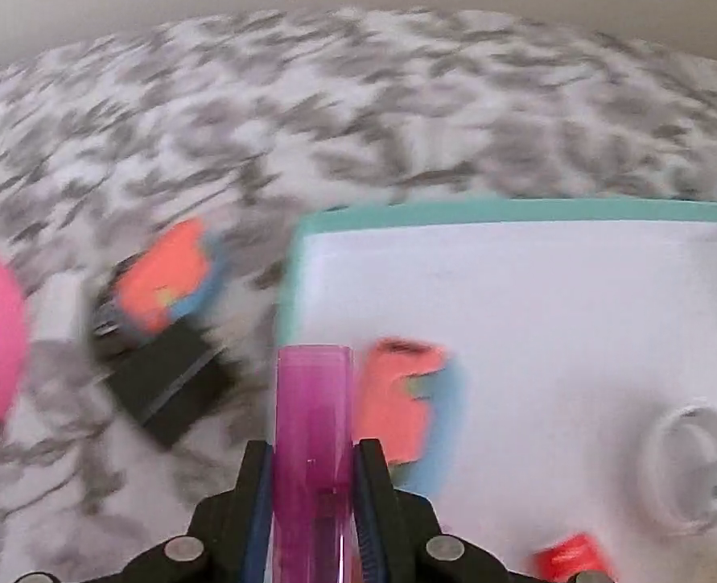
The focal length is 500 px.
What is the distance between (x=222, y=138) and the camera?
32.8 cm

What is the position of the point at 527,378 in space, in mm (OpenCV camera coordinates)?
(77, 38, 213)

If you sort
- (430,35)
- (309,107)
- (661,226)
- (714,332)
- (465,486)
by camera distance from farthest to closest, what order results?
(430,35), (309,107), (661,226), (714,332), (465,486)

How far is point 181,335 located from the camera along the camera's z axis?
203 millimetres

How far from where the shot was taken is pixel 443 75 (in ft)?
1.130

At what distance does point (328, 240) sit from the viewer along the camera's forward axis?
0.821ft

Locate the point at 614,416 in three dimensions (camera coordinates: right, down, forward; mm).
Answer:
(117, 54, 198)

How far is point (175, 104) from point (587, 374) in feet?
1.151

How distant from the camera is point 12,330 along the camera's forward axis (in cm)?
11.7

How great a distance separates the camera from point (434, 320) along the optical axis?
0.233 metres

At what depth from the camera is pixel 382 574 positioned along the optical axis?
7.4cm

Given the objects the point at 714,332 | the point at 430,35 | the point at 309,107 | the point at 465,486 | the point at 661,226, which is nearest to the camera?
the point at 465,486

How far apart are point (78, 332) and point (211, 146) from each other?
165mm

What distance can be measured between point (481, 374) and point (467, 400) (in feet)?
0.046

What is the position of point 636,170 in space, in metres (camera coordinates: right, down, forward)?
(0.179, -0.079, 0.274)

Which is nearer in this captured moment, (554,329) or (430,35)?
(554,329)

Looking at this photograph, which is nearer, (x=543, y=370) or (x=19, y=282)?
(x=543, y=370)

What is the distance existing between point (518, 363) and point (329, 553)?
13.9 cm

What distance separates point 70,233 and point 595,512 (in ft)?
1.153

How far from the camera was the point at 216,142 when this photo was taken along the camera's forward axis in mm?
327

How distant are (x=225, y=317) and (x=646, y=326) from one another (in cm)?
21.6

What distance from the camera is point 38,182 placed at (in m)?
0.327

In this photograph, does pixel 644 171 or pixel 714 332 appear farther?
pixel 644 171
